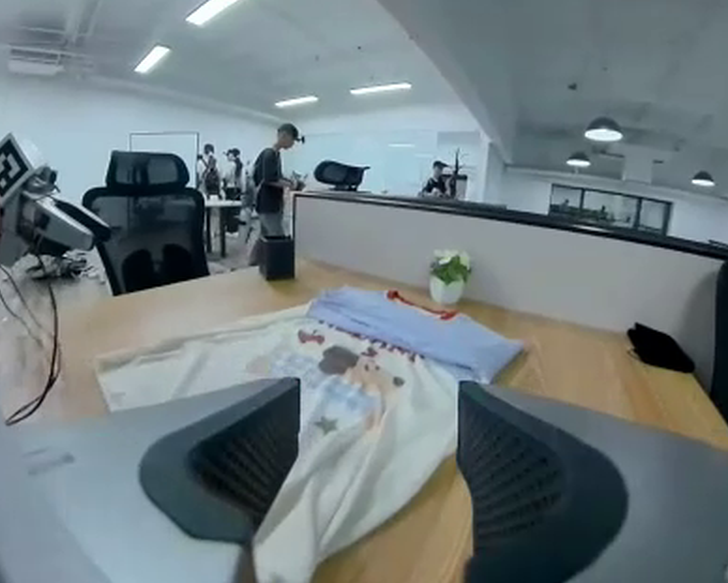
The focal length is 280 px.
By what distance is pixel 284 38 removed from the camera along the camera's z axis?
341.8 cm

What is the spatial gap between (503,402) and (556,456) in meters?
0.025

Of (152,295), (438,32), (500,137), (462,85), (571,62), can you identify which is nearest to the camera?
(152,295)

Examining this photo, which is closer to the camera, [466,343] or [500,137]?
[466,343]

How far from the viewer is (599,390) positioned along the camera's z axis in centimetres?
38.5

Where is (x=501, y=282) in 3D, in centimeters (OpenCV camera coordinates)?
(37.1, -1.8, 71.6)

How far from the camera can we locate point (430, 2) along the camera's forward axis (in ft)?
3.774

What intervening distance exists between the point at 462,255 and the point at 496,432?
66.5cm

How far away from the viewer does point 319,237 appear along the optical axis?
39.98 inches

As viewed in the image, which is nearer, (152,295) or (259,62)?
(152,295)

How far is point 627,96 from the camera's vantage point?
2916 millimetres

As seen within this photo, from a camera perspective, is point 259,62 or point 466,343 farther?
point 259,62

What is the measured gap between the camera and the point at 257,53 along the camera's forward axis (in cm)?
384.7

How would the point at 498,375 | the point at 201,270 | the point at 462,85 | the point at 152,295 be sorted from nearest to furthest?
the point at 498,375
the point at 152,295
the point at 201,270
the point at 462,85

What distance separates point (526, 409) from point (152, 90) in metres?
6.730

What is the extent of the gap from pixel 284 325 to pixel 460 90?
2.915 metres

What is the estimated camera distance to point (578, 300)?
619mm

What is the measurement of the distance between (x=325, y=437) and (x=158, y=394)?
0.229 metres

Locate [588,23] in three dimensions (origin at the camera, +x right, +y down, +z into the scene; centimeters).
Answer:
(261.5, -301.0, 180.4)

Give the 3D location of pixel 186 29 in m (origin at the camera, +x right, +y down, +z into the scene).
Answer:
(-2.882, -3.933, 2.873)

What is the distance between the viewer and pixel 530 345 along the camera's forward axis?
537mm

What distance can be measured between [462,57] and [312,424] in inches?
104.55

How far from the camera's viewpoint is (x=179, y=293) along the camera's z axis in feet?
2.139
